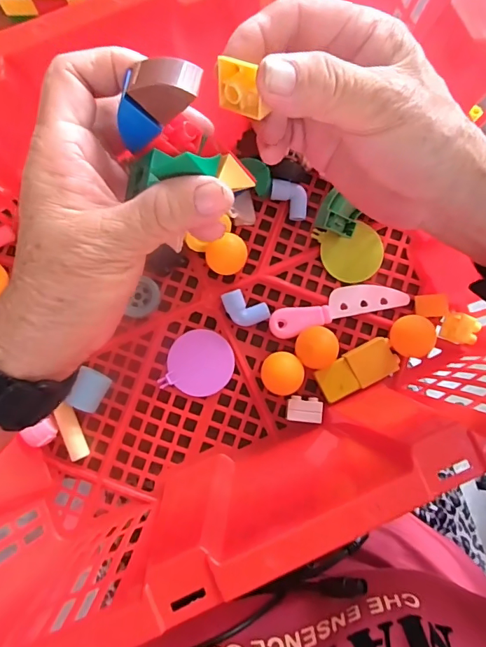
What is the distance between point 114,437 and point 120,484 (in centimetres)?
4.0

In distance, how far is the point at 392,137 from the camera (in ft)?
0.563

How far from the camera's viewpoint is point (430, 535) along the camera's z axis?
40.7cm

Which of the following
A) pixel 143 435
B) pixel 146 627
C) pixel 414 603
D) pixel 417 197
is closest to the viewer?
pixel 417 197

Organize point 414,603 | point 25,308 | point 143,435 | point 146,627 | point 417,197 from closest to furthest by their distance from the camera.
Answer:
point 25,308
point 417,197
point 146,627
point 414,603
point 143,435

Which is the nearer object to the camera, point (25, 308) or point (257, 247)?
point (25, 308)

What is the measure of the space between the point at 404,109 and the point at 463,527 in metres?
0.427

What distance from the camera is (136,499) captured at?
1.248 ft

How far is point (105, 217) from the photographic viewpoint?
167mm

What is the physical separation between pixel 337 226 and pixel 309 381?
0.143 m

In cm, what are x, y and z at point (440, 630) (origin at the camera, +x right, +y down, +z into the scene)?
(10.7, 16.5, 24.1)

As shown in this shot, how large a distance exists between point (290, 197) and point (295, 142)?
17.1 centimetres

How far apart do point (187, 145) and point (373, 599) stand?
27.3 cm

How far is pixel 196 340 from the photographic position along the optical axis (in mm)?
386

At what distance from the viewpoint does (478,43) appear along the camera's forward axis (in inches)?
10.38

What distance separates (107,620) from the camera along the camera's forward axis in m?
0.226

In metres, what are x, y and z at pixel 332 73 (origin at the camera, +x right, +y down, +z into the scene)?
(0.034, -0.095, 0.161)

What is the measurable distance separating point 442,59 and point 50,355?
30.5 centimetres

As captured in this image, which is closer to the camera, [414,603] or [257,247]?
[414,603]

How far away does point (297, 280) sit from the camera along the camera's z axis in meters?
0.407

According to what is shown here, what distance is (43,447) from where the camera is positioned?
1.258ft

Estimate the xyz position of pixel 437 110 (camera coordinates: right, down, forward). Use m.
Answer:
(0.078, -0.086, 0.172)
